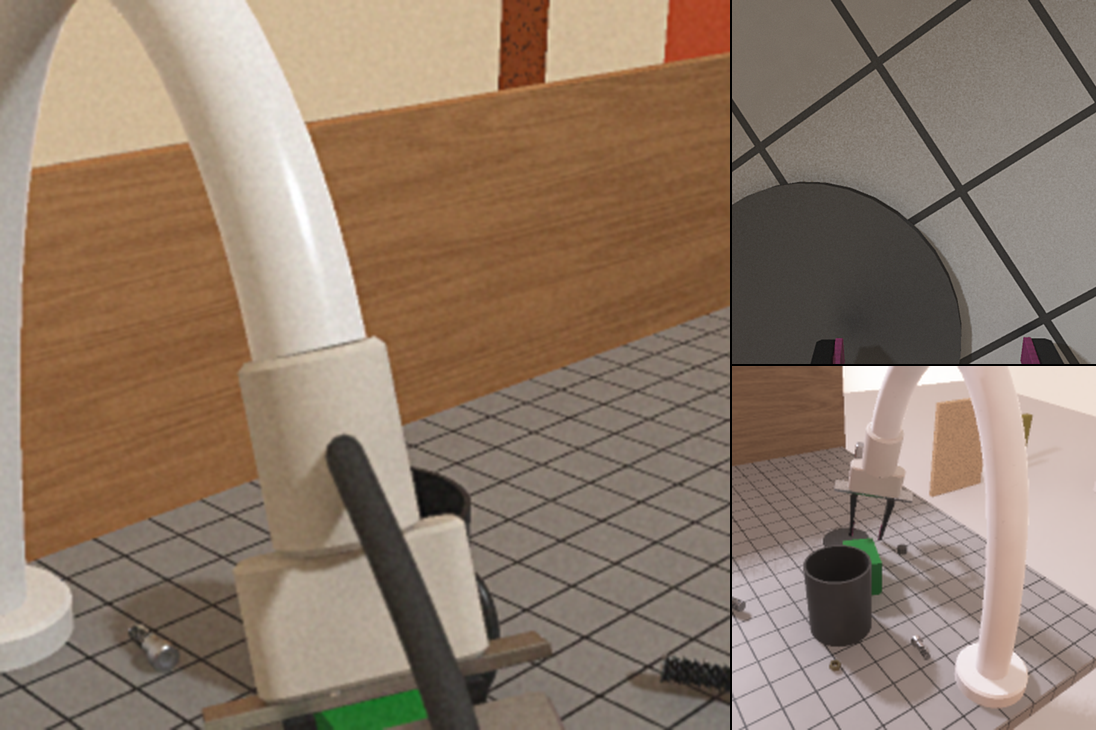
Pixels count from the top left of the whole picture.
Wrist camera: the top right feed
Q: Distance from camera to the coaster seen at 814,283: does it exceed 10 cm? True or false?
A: true
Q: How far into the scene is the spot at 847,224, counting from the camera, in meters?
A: 0.138 m
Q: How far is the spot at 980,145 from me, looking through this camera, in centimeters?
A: 13.6 cm
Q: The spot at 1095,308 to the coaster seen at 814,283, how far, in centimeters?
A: 7.7 cm
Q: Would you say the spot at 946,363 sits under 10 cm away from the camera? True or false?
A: false
